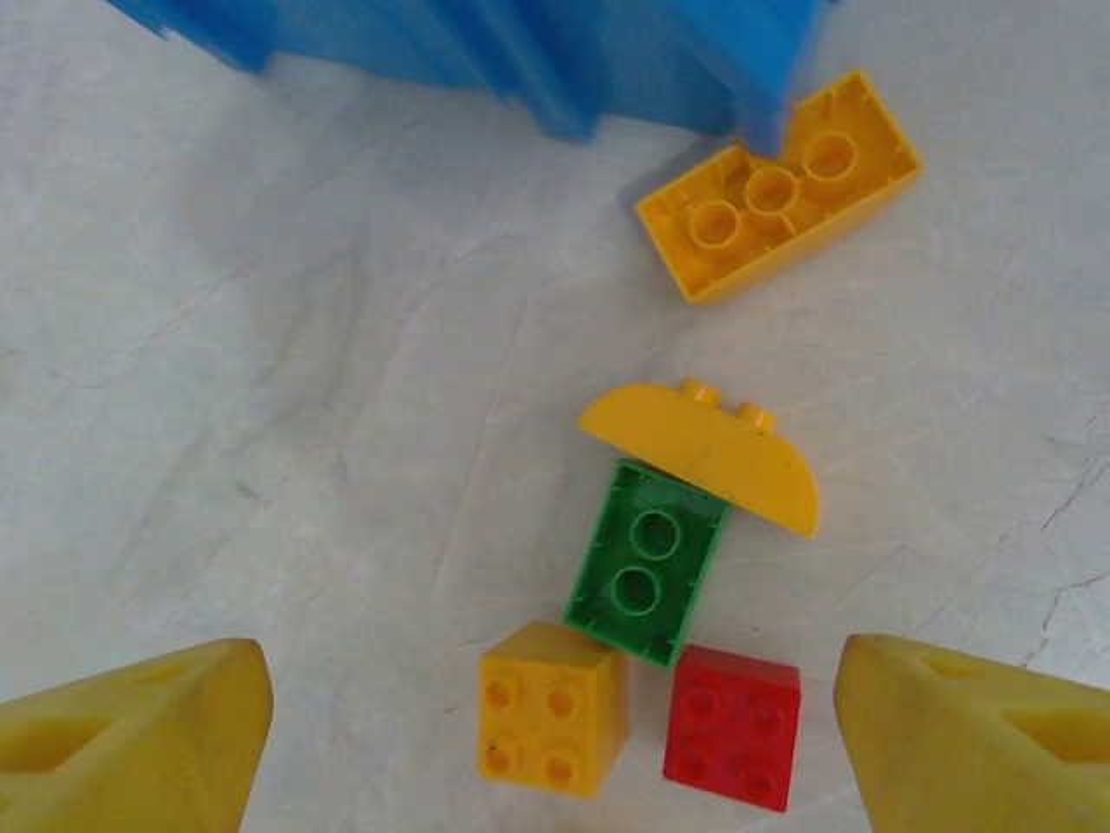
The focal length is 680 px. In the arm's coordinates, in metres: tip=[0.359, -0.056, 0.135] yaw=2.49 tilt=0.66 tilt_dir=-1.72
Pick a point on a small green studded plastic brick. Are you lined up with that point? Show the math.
Small green studded plastic brick: pixel (646, 564)
Spot straight below the gripper: (675, 584)
Error right in the image ≈ -0.008 m
Error up in the image ≈ 0.005 m
Image right, in the arm's axes = (cos(yaw), sin(yaw)) = (cos(2.49), sin(2.49)) = (-0.795, 0.606)
Image up, in the arm's axes = (-sin(yaw), cos(yaw)) = (-0.606, -0.795)
Move = error right × image right + error up × image up = -0.008 × (-0.795, 0.606) + 0.005 × (-0.606, -0.795) = (0.003, -0.009) m
Goal = tip + move = (0.359, -0.056) + (0.003, -0.009) = (0.362, -0.065) m
Length of the move = √(0.003² + (-0.009)²) = 0.009 m
Lined up (within 0.02 m)? 0.009 < 0.02, so yes
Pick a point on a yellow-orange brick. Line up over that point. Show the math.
Yellow-orange brick: pixel (552, 686)
Spot straight below the gripper: (675, 584)
Error right in the image ≈ -0.027 m
Error up in the image ≈ -0.023 m
Image right, in the arm's axes = (cos(yaw), sin(yaw)) = (cos(2.49), sin(2.49)) = (-0.795, 0.606)
Image up, in the arm's axes = (-sin(yaw), cos(yaw)) = (-0.606, -0.795)
Move = error right × image right + error up × image up = -0.027 × (-0.795, 0.606) + (-0.023) × (-0.606, -0.795) = (0.035, 0.002) m
Goal = tip + move = (0.359, -0.056) + (0.035, 0.002) = (0.394, -0.054) m
Length of the move = √(0.035² + 0.002²) = 0.035 m
Already lined up (within 0.02 m)? 0.035 ≥ 0.02, so no
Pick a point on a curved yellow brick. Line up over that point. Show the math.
Curved yellow brick: pixel (731, 455)
Spot straight below the gripper: (675, 584)
Error right in the image ≈ 0.017 m
Error up in the image ≈ 0.033 m
Image right, in the arm's axes = (cos(yaw), sin(yaw)) = (cos(2.49), sin(2.49)) = (-0.795, 0.606)
Image up, in the arm's axes = (-sin(yaw), cos(yaw)) = (-0.606, -0.795)
Move = error right × image right + error up × image up = 0.017 × (-0.795, 0.606) + 0.033 × (-0.606, -0.795) = (-0.034, -0.016) m
Goal = tip + move = (0.359, -0.056) + (-0.034, -0.016) = (0.325, -0.072) m
Length of the move = √((-0.034)² + (-0.016)²) = 0.038 m
Already lined up (within 0.02 m)? 0.038 ≥ 0.02, so no
